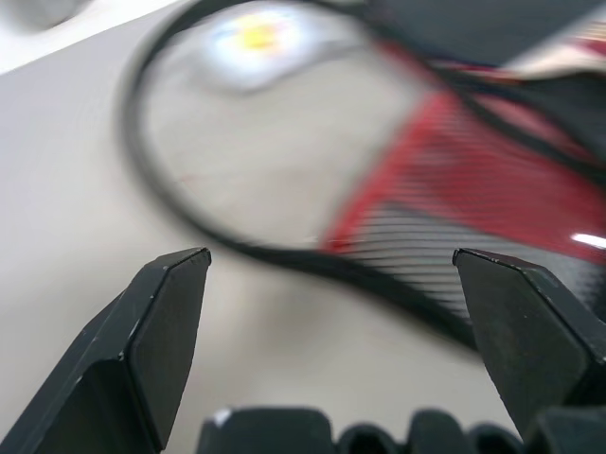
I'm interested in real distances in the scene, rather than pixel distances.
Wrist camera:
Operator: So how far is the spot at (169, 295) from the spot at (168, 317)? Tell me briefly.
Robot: ~0.4 cm
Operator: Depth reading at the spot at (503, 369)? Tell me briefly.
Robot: That's 8.0 cm.
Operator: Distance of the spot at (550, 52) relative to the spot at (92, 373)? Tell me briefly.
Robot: approx 27.3 cm
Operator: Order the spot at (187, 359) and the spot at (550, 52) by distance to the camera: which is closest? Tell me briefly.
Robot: That's the spot at (187, 359).
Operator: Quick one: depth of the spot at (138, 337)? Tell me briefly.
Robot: Its depth is about 6.2 cm.
